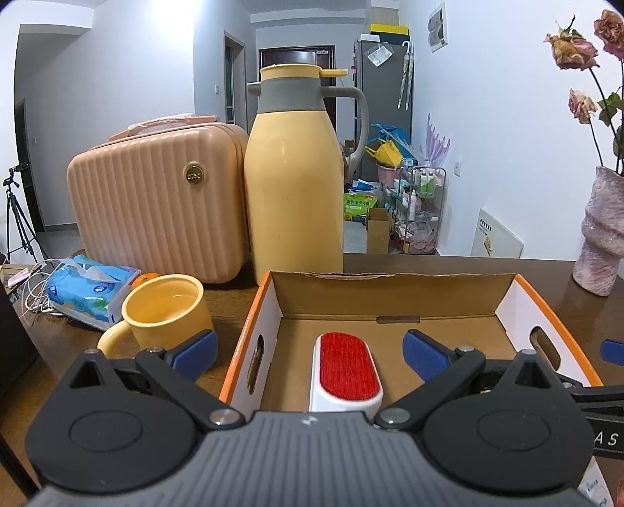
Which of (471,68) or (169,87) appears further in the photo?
(169,87)

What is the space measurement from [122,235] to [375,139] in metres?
2.45

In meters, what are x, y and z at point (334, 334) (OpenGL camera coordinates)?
(0.024, -0.076, -0.296)

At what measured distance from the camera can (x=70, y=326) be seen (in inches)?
12.88

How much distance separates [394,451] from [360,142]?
0.37 metres

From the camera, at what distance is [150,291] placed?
30.4cm

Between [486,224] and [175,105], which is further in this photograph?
[175,105]

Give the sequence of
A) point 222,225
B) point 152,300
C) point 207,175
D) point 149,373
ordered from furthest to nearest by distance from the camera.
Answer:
1. point 222,225
2. point 207,175
3. point 152,300
4. point 149,373

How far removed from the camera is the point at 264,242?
0.39m

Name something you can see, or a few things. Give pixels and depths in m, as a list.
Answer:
- yellow thermos jug [295, 176]: 0.343 m
- blue tissue pack [90, 293]: 0.303 m
- peach ribbed case [156, 211]: 0.360 m
- yellow mug [164, 312]: 0.316 m
- open cardboard box [390, 296]: 0.341 m

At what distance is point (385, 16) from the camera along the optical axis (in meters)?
2.44

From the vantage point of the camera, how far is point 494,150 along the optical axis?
1117mm

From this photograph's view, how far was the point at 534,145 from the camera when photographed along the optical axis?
80.0 centimetres

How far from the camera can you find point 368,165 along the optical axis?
275.0cm

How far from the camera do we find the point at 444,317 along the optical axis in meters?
0.35

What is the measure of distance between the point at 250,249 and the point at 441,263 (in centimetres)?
32.9

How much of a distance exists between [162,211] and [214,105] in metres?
2.82

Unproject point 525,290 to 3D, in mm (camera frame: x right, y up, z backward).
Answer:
(267, -37, -289)
